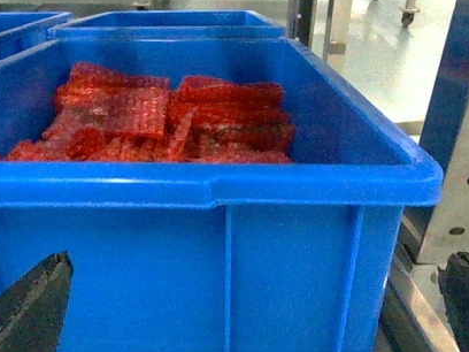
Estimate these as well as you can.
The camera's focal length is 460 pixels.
[request] How should I move — left/right, up/down — so the gripper aims at the blue bin @ x=230, y=281?
[reply] Adjust 0.0 cm left and 11.4 cm down.
[request] How much does the wrist need to advance for the fingertips to be even with the blue bin @ x=230, y=281?
[reply] 11.0 cm more.
